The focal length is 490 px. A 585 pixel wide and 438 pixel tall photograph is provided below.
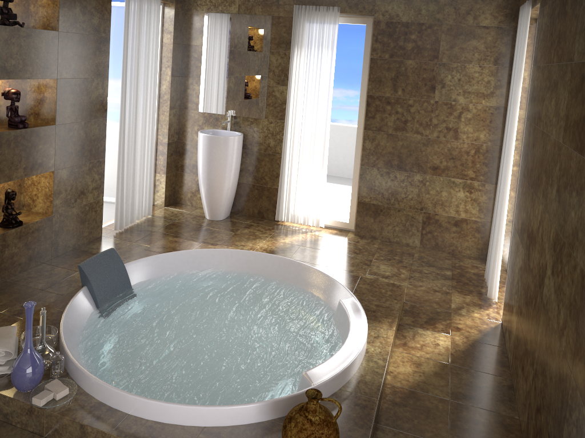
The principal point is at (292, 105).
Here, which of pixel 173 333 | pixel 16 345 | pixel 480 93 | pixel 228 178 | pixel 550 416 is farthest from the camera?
pixel 228 178

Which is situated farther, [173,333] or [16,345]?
[173,333]

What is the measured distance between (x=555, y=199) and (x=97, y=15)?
357cm

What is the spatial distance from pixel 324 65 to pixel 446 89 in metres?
1.19

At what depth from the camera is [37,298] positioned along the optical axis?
328 cm

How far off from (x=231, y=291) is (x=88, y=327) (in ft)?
3.08

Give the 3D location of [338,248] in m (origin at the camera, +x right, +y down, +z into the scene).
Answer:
(0.42, 1.33, 4.56)

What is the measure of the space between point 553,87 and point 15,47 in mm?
3342

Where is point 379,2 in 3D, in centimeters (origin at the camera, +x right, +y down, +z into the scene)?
(83, -99, 473)

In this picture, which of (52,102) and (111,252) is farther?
(52,102)

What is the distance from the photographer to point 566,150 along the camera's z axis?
2089mm

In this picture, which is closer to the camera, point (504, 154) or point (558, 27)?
point (558, 27)

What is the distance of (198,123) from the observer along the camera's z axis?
5419 mm

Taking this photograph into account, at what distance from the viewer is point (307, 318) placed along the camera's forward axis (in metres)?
3.13

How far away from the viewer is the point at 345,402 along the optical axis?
232 centimetres

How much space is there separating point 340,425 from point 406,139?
9.56ft

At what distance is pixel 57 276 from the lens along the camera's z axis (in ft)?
11.8

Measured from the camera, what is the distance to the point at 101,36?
13.7 feet

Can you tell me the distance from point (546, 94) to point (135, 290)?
283cm

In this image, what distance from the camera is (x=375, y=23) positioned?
4.75 m

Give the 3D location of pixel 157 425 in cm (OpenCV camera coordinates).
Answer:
(-57, 135, 209)

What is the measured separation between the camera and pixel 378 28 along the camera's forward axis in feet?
15.6

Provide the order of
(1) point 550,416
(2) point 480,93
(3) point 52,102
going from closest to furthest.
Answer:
(1) point 550,416, (3) point 52,102, (2) point 480,93
